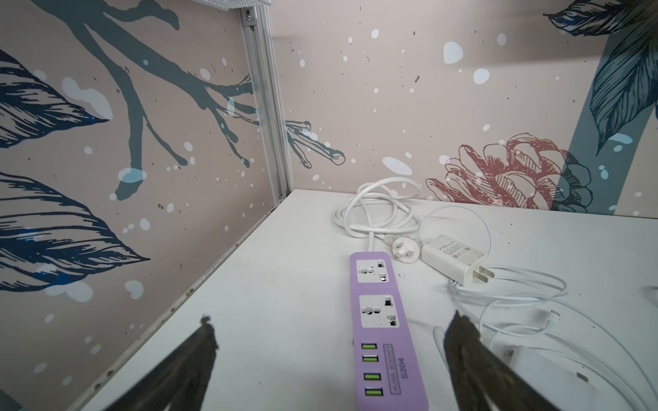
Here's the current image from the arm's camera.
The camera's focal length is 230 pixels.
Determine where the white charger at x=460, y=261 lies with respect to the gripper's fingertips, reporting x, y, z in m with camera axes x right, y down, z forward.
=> (0.154, 0.015, 0.173)
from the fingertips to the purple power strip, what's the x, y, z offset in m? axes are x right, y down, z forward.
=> (0.046, 0.072, 0.075)
